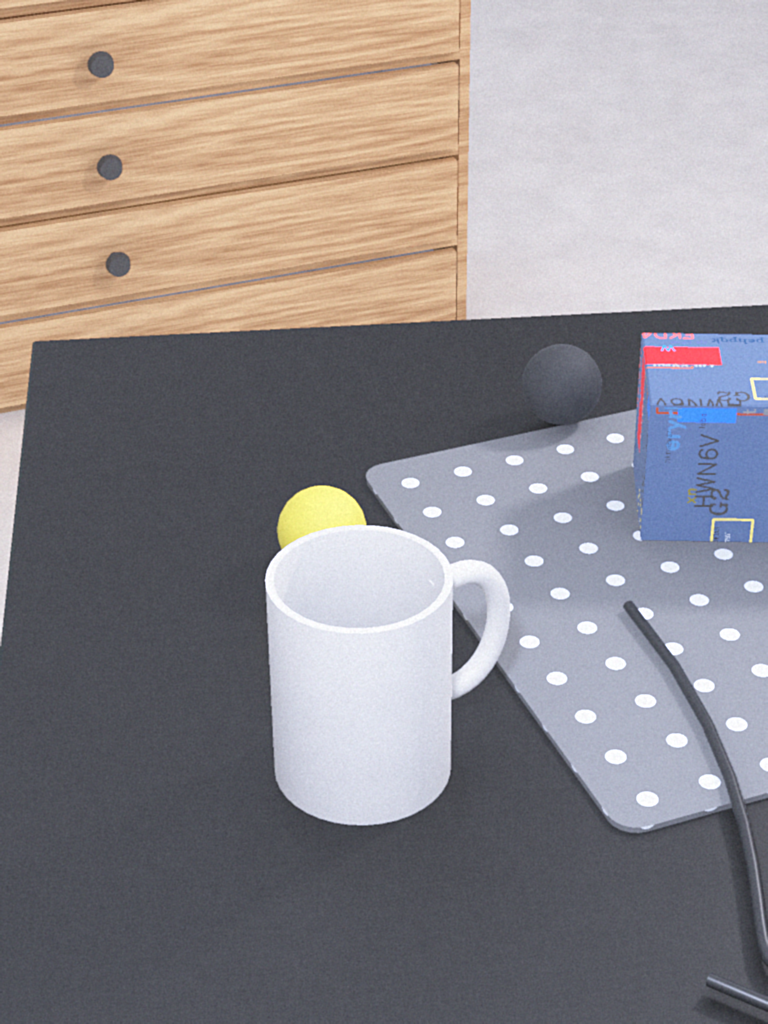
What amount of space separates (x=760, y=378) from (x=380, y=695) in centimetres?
29.0

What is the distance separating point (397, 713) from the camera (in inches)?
33.01

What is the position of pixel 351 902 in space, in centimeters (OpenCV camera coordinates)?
(-1.3, 15.4, 82.9)

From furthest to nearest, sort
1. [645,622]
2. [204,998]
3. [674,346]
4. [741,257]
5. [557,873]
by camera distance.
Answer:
[741,257] → [674,346] → [645,622] → [557,873] → [204,998]

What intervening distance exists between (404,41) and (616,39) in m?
1.11

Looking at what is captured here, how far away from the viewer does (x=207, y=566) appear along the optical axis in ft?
3.36

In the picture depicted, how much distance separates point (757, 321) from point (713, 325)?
27mm

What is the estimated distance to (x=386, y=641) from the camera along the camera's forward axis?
0.82m

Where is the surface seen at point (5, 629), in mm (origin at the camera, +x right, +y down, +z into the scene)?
(-177, 55, 982)

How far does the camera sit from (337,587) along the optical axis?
88.7 cm

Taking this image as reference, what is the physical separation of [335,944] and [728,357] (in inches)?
14.81

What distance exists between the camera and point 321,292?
7.893 ft

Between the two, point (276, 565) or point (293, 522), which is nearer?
point (276, 565)

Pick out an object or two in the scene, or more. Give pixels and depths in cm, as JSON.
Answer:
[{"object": "ball", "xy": [561, 384], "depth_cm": 110.0}]

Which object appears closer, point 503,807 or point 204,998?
point 204,998

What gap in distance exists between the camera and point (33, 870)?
2.775 ft

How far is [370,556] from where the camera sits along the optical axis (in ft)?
2.89

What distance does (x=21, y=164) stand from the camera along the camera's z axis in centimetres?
219.9
